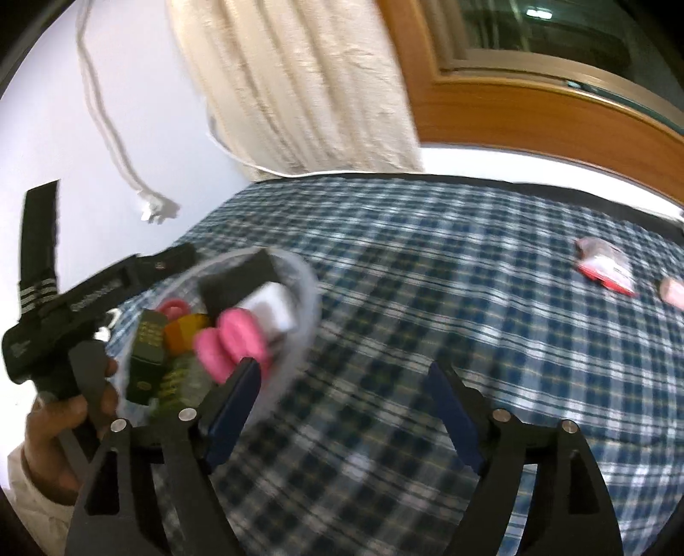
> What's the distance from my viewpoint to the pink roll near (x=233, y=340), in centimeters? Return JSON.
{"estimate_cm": 15.1}
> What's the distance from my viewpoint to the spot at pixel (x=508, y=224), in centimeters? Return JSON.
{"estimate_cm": 24.9}
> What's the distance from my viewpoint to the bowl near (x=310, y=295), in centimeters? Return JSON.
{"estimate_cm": 19.2}
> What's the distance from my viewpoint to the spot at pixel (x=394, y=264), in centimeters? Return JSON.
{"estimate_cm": 24.7}
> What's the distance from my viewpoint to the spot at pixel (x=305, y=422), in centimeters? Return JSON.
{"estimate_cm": 15.4}
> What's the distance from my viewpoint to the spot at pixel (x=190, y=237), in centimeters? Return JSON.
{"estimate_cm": 47.0}
